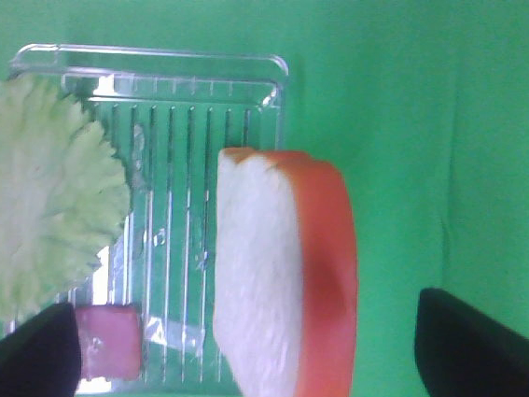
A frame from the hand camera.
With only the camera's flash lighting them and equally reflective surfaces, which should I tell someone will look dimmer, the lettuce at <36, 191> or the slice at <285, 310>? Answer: The lettuce
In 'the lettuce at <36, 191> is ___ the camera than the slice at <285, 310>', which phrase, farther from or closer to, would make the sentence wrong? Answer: Closer to
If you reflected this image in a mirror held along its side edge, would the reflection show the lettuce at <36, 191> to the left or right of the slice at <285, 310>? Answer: Right
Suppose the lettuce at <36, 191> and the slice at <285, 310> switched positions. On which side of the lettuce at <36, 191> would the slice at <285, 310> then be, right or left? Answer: Left
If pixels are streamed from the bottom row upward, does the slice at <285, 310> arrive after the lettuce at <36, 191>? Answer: No
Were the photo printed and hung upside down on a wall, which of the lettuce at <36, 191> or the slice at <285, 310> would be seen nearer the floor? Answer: The lettuce
